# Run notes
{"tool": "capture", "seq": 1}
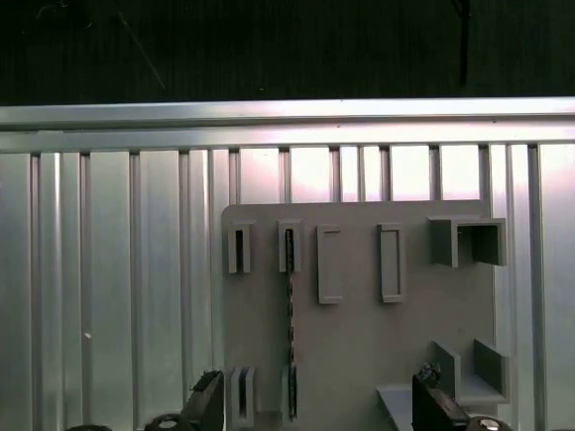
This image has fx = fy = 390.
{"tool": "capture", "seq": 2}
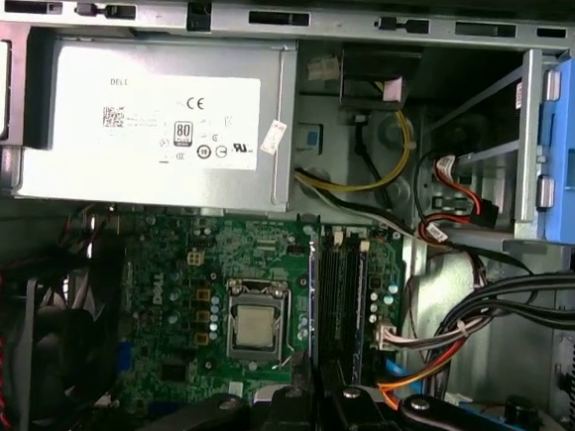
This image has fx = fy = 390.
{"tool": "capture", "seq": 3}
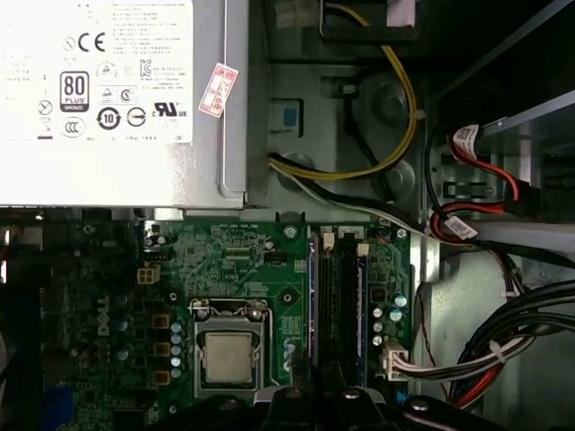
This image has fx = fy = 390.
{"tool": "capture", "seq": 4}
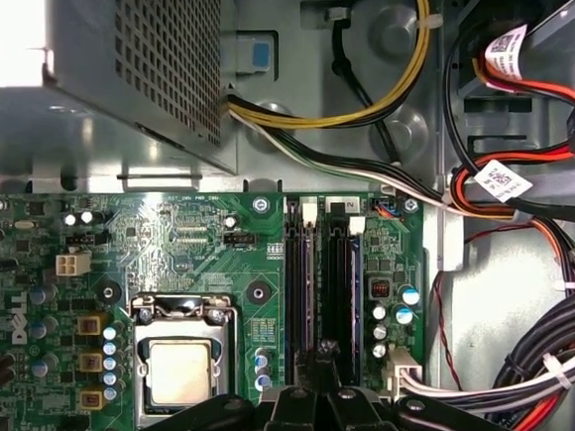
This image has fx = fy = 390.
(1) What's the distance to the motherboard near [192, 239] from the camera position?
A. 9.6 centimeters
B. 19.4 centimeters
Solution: B
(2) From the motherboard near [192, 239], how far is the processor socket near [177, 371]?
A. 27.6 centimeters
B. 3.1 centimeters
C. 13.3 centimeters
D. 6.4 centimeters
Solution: D
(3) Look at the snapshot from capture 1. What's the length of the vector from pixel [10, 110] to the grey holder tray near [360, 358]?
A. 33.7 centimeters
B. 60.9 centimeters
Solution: A
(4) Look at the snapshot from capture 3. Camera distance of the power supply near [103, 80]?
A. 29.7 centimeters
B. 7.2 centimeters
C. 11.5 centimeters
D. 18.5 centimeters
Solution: C
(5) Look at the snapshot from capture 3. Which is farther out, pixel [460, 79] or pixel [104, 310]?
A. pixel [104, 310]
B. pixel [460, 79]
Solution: A
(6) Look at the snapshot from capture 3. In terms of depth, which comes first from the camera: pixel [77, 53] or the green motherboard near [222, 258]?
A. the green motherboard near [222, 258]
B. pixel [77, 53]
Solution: B
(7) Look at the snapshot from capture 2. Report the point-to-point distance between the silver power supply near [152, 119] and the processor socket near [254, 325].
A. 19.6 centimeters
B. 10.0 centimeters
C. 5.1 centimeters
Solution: A
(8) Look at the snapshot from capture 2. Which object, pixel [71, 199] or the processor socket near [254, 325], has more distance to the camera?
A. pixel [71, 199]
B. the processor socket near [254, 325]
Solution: B
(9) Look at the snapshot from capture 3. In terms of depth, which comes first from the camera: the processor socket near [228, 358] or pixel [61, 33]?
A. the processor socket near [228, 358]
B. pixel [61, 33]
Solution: B
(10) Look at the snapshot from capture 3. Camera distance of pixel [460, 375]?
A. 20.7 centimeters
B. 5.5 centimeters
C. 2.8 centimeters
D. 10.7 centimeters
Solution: A
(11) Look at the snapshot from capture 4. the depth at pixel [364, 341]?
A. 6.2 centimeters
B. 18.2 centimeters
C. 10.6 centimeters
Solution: B
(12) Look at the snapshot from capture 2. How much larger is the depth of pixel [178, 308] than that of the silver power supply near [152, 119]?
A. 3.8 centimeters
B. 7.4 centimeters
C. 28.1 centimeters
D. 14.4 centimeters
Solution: D
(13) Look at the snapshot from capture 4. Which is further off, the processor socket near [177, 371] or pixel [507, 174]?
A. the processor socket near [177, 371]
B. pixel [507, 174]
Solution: A
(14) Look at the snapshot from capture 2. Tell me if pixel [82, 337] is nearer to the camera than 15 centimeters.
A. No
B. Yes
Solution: A
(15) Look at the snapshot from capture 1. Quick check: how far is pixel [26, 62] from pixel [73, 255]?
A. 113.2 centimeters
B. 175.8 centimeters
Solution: A
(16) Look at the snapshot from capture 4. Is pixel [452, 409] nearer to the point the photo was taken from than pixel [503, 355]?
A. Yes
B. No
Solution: A
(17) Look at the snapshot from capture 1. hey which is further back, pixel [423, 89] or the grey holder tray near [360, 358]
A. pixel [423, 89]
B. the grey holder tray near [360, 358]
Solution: A
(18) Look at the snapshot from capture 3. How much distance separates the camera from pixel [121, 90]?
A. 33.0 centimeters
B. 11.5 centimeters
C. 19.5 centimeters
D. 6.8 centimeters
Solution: B
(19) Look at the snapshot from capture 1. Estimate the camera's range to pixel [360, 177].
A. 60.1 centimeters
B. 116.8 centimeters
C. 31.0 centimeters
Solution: C
